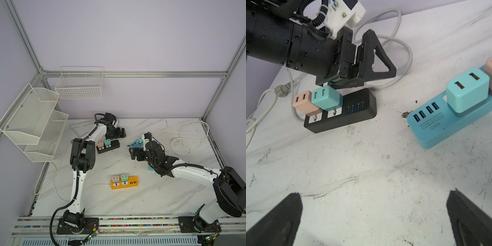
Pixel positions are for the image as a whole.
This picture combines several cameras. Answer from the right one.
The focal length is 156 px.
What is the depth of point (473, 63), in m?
0.268
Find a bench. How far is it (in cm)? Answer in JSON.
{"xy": [369, 163], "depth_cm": 26.6}
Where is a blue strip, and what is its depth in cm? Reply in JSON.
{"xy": [449, 130], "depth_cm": 21.5}
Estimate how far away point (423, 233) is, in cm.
19.5
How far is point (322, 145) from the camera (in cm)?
32.9
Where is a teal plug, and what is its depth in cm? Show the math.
Pixel: (467, 89)
Opposite edges: (459, 75), (476, 104)
Size in pixels = √((476 − 459)² + (104 − 75)²) = 34 px
Real size ≈ 4.0 cm
Distance from the camera = focal length × real size ÷ size in pixels = 156 × 4.0 ÷ 34 = 18.4 cm
